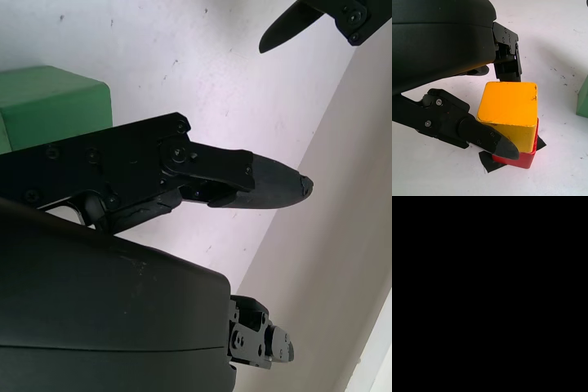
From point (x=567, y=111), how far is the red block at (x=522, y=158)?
97 mm
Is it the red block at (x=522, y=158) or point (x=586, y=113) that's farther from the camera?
point (x=586, y=113)
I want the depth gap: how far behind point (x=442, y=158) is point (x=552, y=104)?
33 mm
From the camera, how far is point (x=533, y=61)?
263 mm
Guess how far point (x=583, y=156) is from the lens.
188 mm
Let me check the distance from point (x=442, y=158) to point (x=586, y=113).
186 mm
